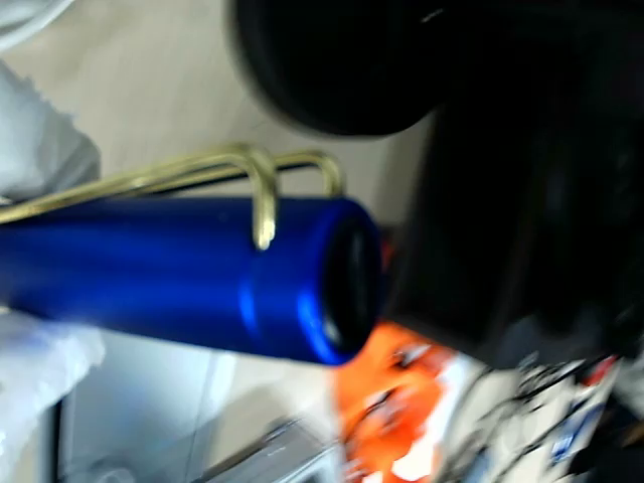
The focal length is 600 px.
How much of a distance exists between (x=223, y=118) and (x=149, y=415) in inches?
6.41

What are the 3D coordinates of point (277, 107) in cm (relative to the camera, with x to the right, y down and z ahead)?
(-3.8, -7.7, 29.7)

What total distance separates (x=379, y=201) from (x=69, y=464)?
242 mm

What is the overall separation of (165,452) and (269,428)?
7.3 centimetres

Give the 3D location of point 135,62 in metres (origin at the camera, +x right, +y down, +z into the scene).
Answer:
(-0.100, -0.090, 0.247)

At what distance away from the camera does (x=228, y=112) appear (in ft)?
0.936

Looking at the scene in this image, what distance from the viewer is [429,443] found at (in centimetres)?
49.3

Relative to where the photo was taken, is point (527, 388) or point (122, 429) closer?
point (122, 429)

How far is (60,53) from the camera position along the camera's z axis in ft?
0.728

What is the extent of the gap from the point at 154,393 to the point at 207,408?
0.037 meters

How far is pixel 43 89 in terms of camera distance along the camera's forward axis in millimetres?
222

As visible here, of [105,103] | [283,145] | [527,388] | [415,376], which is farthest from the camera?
[527,388]

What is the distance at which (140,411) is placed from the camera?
0.295 meters

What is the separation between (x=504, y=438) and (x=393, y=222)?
349 mm

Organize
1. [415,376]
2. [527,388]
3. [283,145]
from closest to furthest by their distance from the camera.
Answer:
1. [283,145]
2. [415,376]
3. [527,388]

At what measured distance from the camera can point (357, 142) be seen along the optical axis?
1.118 feet

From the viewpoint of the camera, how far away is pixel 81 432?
0.895 ft

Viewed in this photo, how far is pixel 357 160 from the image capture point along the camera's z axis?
34.4cm

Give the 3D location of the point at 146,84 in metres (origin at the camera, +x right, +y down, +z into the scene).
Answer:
(-0.095, -0.081, 0.254)

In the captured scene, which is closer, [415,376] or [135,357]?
[135,357]

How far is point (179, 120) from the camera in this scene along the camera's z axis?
0.270 metres

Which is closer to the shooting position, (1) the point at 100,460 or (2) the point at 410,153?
(1) the point at 100,460

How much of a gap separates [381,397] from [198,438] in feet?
0.500
